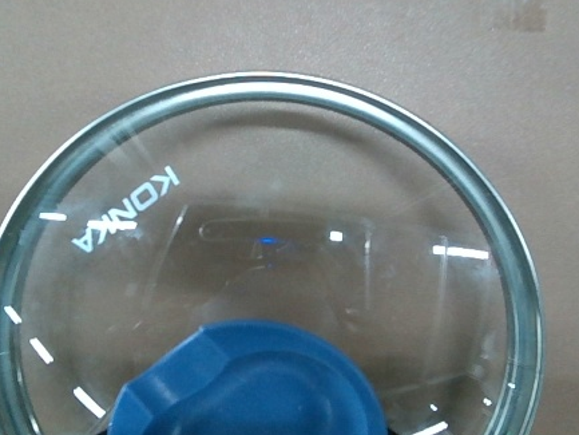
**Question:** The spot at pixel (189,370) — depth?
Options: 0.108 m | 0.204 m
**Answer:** 0.108 m

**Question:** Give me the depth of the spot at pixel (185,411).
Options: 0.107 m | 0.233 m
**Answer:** 0.107 m

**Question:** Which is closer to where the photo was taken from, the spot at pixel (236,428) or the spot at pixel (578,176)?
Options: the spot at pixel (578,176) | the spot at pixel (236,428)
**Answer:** the spot at pixel (236,428)

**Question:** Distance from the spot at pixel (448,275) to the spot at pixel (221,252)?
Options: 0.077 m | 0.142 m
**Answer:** 0.077 m

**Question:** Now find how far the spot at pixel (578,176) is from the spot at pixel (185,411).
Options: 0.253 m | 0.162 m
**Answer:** 0.162 m

